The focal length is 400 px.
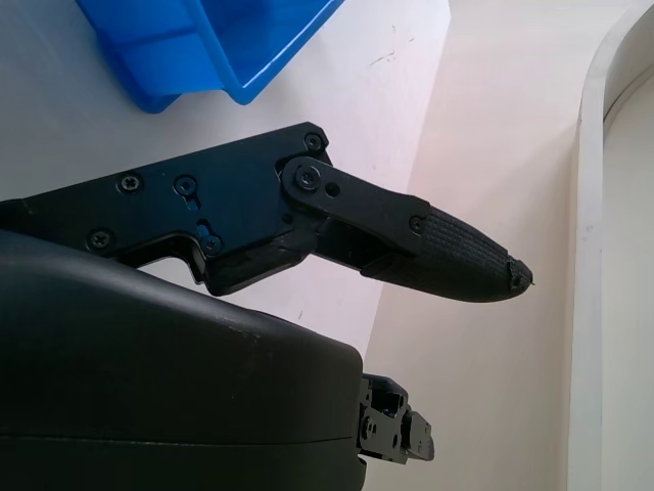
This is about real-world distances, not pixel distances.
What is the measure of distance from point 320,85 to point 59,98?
0.238m

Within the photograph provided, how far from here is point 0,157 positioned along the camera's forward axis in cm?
17.4

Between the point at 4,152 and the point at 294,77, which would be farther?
the point at 294,77

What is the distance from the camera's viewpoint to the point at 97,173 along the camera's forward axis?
21.0 cm

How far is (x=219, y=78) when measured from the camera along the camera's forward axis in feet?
0.620

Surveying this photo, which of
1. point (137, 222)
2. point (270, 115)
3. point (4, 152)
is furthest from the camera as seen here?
point (270, 115)

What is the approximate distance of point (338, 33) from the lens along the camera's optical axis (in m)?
0.400

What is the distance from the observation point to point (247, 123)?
0.302 metres

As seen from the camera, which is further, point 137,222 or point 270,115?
point 270,115

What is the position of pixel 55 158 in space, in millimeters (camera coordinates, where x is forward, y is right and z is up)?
(193, -135, 43)

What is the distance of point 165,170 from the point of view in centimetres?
7.7

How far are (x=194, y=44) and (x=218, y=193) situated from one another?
0.135 meters

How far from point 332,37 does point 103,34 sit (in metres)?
0.245

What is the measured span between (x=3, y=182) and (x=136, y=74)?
0.084m

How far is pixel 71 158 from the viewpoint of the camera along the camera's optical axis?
19.8cm

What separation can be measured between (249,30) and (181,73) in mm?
84

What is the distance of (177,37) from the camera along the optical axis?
0.592 feet

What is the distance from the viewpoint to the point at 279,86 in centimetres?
33.0

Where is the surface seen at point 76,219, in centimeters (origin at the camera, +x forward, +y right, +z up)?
(7.0, -4.6, 0.5)

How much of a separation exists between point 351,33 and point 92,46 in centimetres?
28.6

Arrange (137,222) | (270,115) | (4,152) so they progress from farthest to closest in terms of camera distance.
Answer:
(270,115)
(4,152)
(137,222)

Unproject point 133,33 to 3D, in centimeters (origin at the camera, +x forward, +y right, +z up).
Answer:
(19.0, -9.7, 10.2)
